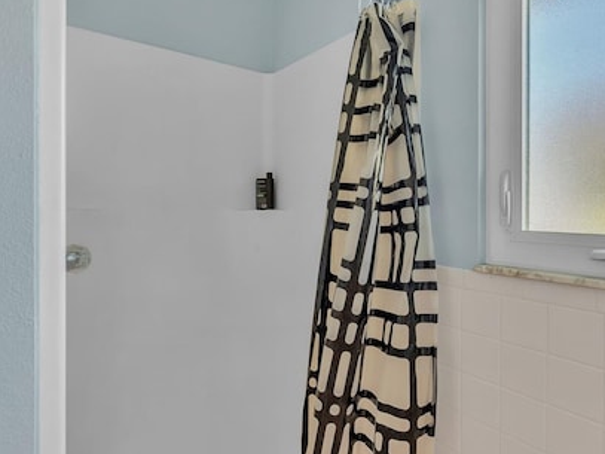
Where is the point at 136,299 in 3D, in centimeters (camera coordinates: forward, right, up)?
(166, -56, -25)

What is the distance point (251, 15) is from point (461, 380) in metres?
1.58

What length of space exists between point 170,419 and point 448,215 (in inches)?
50.1

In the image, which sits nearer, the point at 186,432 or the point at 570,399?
the point at 570,399

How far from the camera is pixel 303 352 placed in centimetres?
177

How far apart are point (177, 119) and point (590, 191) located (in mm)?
1386

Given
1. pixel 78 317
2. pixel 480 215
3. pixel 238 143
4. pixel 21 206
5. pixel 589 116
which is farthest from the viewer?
pixel 238 143

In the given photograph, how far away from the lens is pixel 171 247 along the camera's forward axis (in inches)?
68.0

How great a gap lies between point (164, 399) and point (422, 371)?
1.06 meters

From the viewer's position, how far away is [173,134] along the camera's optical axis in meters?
1.73

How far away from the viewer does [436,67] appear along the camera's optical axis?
1.15 metres

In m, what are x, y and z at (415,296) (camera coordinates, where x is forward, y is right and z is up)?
(1.07, 0.27, -0.17)

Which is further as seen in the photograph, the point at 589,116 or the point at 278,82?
the point at 278,82

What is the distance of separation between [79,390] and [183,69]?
45.0 inches

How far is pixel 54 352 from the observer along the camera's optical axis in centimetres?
40

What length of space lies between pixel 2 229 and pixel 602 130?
38.2 inches

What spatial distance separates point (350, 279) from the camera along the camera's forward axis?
1.15 metres

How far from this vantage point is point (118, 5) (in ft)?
5.28

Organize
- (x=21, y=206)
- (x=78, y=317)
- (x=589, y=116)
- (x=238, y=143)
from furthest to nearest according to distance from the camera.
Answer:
(x=238, y=143) > (x=78, y=317) > (x=589, y=116) > (x=21, y=206)

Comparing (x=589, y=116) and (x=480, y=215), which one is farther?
(x=480, y=215)

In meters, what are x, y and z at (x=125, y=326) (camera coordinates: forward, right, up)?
(1.65, -0.59, -0.33)

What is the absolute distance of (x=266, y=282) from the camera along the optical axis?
1.89 m

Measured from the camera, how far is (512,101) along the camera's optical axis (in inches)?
38.7
